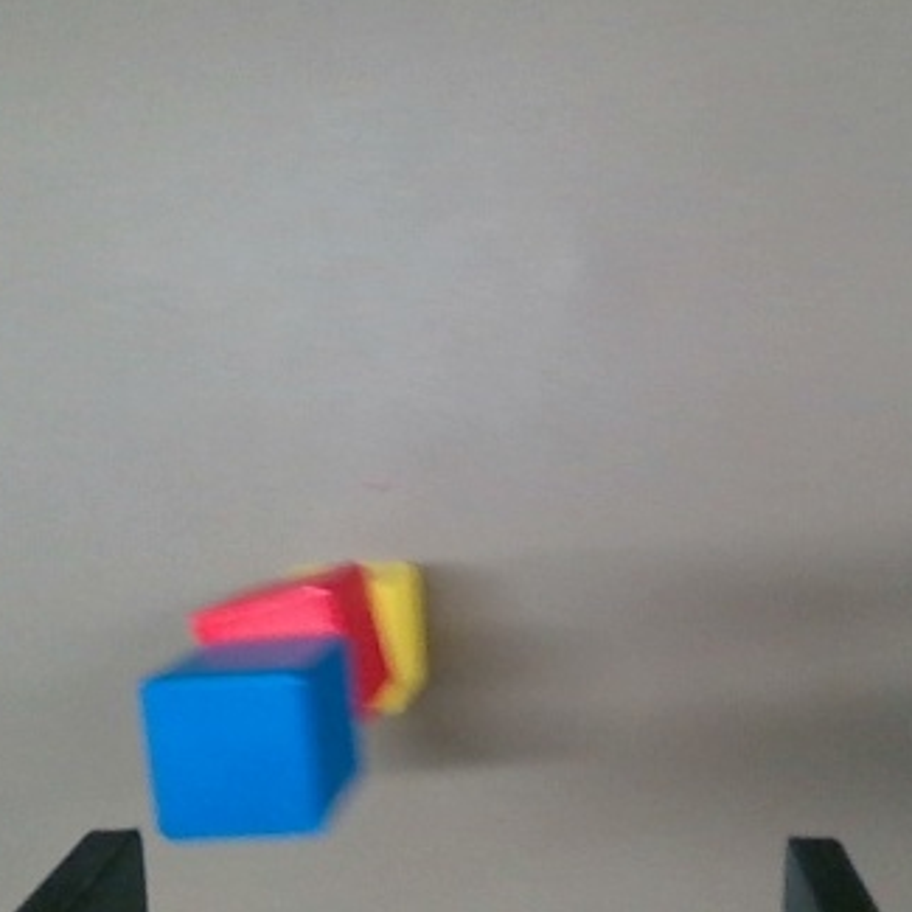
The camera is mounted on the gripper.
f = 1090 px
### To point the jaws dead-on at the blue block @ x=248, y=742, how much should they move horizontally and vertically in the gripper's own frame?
7.3 cm to the left, then 3.4 cm down.

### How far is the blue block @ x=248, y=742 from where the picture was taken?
Approximately 30.8 cm.

